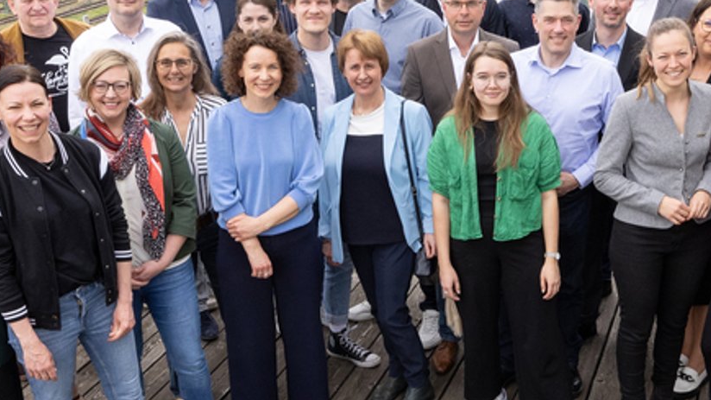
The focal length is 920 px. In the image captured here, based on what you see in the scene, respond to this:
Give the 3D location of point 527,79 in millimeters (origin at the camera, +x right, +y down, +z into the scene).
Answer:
(766, -534, 4006)

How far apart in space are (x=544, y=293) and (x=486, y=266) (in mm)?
270

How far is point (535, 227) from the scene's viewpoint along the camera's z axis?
369cm

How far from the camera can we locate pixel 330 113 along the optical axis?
4114mm

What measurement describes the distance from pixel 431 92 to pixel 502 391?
146cm

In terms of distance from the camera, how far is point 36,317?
3.42 metres

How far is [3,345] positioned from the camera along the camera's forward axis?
358 cm

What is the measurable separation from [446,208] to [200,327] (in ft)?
5.45

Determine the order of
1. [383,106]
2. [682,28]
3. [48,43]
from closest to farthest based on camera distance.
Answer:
1. [682,28]
2. [383,106]
3. [48,43]

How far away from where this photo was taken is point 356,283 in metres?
5.85

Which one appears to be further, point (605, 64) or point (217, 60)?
point (217, 60)

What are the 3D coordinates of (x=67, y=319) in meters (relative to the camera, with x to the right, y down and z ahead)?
(-1.00, 0.43, 3.53)

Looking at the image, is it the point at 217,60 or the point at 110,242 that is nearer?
the point at 110,242

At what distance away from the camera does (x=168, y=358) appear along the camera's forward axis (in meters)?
4.03

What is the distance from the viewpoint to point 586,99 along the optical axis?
3890 mm

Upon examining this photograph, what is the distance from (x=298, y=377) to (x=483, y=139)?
4.42ft

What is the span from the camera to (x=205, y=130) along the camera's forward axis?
13.0ft

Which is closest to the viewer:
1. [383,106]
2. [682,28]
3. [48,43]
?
[682,28]

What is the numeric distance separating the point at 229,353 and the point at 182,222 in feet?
2.08

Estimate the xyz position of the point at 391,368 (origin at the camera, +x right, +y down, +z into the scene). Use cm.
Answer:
(18, 81, 445)

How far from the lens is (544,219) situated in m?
3.70

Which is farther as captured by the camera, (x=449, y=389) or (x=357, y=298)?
(x=357, y=298)

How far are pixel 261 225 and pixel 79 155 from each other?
74 cm
